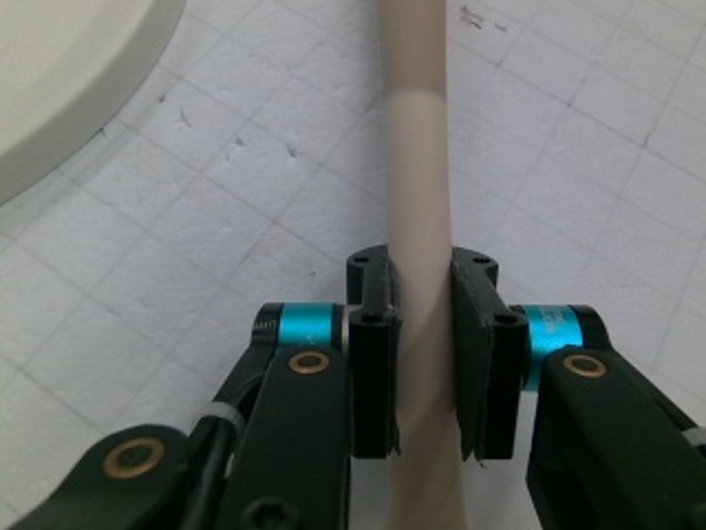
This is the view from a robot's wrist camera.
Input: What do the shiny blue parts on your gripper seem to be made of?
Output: Coloured metal
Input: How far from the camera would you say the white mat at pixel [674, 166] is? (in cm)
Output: Maybe 13.2 centimetres.
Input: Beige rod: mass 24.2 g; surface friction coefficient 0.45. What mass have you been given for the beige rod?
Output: 24.2 g
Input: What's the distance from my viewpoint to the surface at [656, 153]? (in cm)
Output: Maybe 13.3 centimetres.
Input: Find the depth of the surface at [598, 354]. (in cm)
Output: 7.0 centimetres from the camera.
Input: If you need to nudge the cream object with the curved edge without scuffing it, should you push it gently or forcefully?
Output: Gently
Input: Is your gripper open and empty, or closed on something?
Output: Closed on a beige rod
